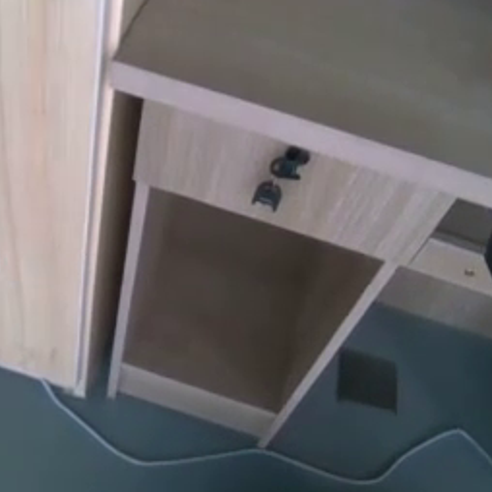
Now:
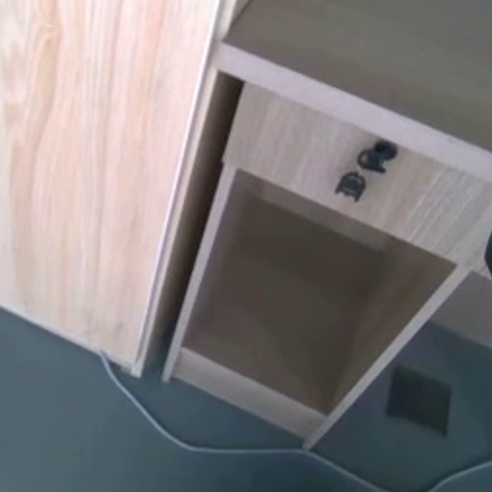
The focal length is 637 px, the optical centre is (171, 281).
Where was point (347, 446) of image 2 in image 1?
[302, 438]
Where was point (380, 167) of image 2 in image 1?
[294, 174]
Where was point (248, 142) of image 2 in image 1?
[157, 159]
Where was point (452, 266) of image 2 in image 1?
[379, 263]
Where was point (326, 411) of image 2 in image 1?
[276, 409]
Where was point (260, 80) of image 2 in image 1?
[159, 96]
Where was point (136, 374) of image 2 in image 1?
[80, 395]
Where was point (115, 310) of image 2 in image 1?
[47, 336]
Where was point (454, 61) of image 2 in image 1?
[357, 54]
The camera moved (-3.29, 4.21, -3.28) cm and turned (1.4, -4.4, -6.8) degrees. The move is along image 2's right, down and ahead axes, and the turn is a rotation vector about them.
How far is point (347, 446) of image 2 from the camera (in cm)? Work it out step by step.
In image 1: (302, 438)
Lens distortion: small
With the camera's turn undone = (302, 438) rotated by (-1.4, 4.4, 6.8) degrees = (334, 475)
Shift in y = 475 − 446 = 29 px
Pixels from centre = 475 − 281 = 194 px
Depth = (focal length × move down − pixels from centre × move ahead) ÷ shift = (637 × 4.21 − 194 × (-3.28)) ÷ 29 = (2681.77 − (-636.32)) ÷ 29 = 3318.09 ÷ 29 = 114.4 cm
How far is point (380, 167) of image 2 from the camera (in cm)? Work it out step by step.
In image 1: (294, 174)
Lens distortion: small
With the camera's turn undone = (294, 174) rotated by (-1.4, 4.4, 6.8) degrees = (356, 207)
Shift in y = 207 − 167 = 40 px
Pixels from centre = 207 − 281 = -74 px
Depth = (focal length × move down − pixels from centre × move ahead) ÷ shift = (637 × 4.21 − (-74) × (-3.28)) ÷ 40 = (2681.77 − 242.72) ÷ 40 = 2439.05 ÷ 40 = 61.0 cm
